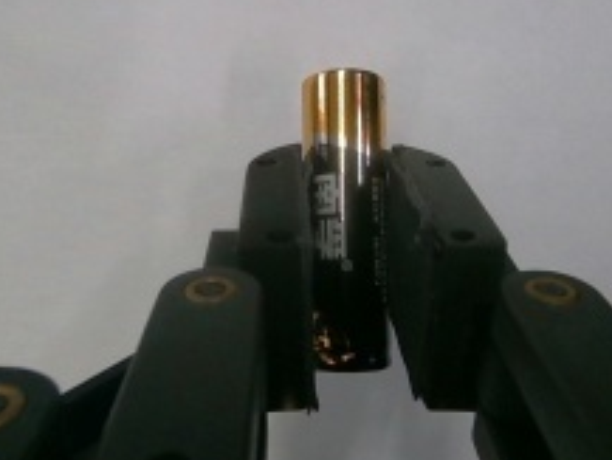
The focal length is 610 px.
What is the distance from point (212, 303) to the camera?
7.6cm

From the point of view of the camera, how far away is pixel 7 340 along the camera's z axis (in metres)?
0.128

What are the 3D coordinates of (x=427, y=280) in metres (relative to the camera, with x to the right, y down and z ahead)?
(0.017, 0.007, 0.086)

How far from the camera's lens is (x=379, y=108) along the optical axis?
11.2 cm

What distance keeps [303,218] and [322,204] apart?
1.8 centimetres

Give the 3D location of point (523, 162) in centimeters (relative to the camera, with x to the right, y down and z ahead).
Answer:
(4.9, -1.5, 13.9)

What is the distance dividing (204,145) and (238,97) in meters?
0.013

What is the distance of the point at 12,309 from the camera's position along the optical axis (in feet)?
0.423

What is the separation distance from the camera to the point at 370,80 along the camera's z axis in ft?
0.364

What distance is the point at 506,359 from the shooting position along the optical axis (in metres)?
0.077

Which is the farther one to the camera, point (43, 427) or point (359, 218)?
point (359, 218)

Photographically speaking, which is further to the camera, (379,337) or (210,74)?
(210,74)

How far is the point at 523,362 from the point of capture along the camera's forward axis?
0.071 meters

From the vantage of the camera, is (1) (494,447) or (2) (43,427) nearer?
(2) (43,427)

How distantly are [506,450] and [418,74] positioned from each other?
0.090 m

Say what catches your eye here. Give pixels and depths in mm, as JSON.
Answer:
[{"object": "black battery", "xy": [345, 218], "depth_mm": 108}]

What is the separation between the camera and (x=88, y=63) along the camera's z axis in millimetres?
139

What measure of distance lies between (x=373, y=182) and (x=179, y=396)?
0.197 ft
